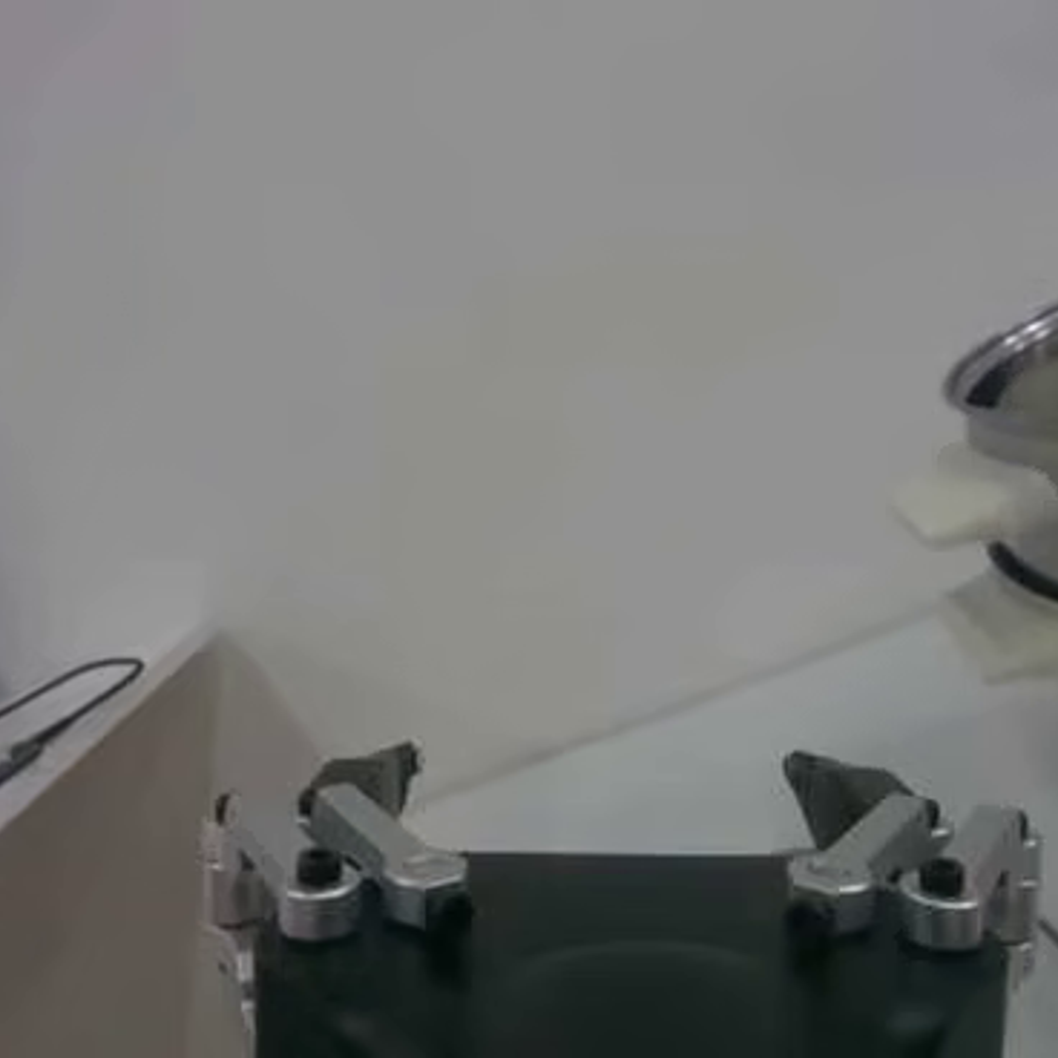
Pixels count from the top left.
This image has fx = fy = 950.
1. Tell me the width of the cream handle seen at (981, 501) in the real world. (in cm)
5.9
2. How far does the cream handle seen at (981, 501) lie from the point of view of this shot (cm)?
33.8
